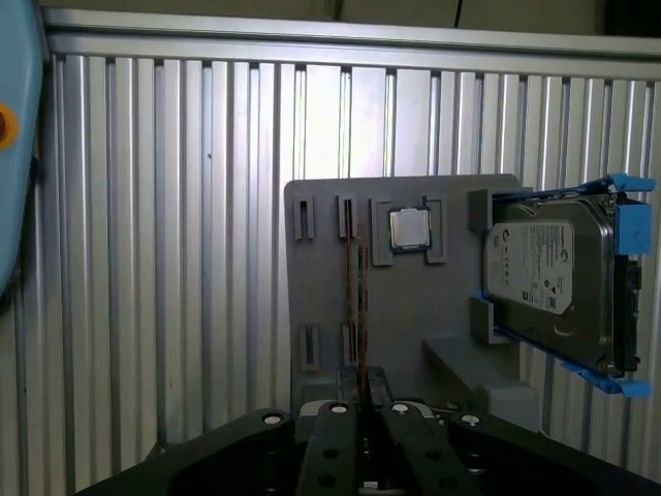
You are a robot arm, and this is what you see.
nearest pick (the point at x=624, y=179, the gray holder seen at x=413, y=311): the point at x=624, y=179
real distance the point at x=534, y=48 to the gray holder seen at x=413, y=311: 249 mm
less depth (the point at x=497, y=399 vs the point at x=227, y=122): the point at x=497, y=399
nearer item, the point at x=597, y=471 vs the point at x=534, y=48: the point at x=597, y=471
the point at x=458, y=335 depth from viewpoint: 358 mm
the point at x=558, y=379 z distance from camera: 378 mm
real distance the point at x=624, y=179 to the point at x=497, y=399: 133 mm
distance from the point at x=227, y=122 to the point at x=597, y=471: 336 mm
